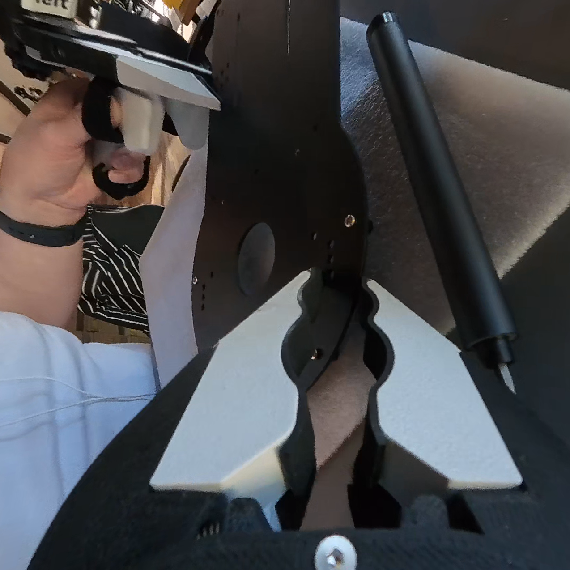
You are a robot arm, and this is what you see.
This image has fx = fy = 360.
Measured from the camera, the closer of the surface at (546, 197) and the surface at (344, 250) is the surface at (546, 197).
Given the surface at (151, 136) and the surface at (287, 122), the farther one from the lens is the surface at (151, 136).
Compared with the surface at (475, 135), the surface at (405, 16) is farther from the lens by 0.050 m.
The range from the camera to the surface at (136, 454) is 0.072 m.
